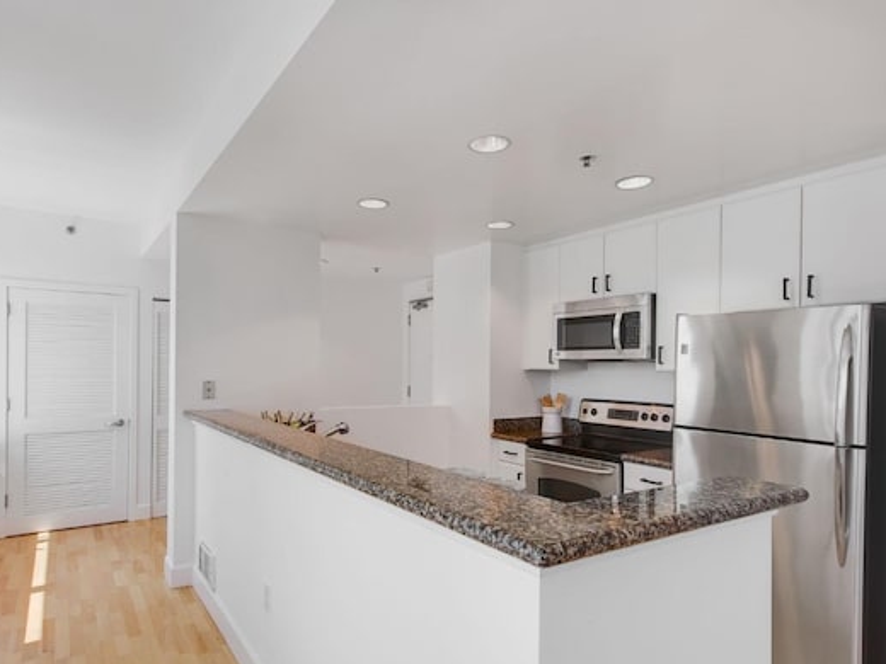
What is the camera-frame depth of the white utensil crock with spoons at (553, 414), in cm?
395.5
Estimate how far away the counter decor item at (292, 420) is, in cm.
345.7
